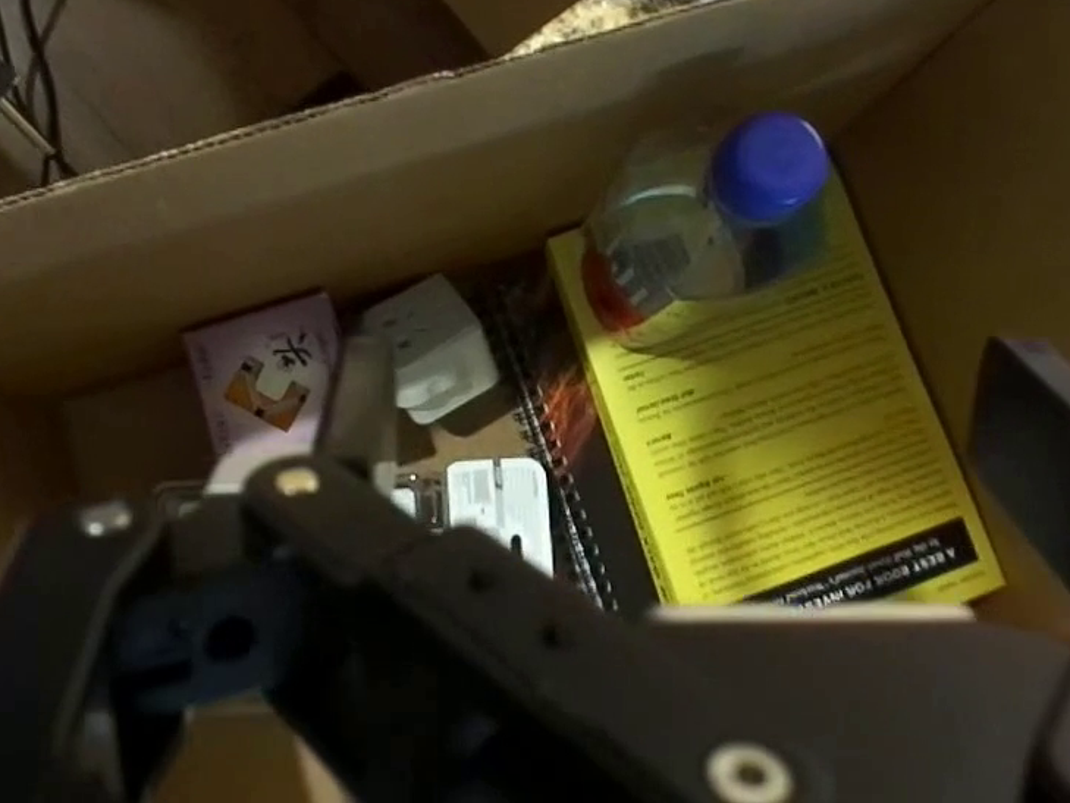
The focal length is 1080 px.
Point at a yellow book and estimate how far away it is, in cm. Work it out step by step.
Position in the image: (800, 502)
Endpoints: (617, 467), (915, 367)
Span in pixels = sqrt((915 - 617)**2 + (467 - 367)**2) = 314 px
True span ~ 14.2 cm
Depth = focal length * true span / span in pixels = 1080 * 14.2 / 314 = 48.8 cm
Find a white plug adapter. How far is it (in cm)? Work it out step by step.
Position in the image: (421, 319)
Endpoints: (401, 293), (460, 405)
Span in pixels = sqrt((460 - 401)**2 + (405 - 293)**2) = 127 px
True span ~ 5.7 cm
Depth = focal length * true span / span in pixels = 1080 * 5.7 / 127 = 48.5 cm
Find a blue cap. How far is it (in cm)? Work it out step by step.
Position in the image: (768, 172)
Endpoints: (718, 203), (816, 133)
Span in pixels = sqrt((816 - 718)**2 + (203 - 133)**2) = 120 px
True span ~ 3.4 cm
Depth = focal length * true span / span in pixels = 1080 * 3.4 / 120 = 30.6 cm
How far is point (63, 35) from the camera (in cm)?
140.8
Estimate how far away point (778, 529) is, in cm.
46.7
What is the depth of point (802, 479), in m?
0.472
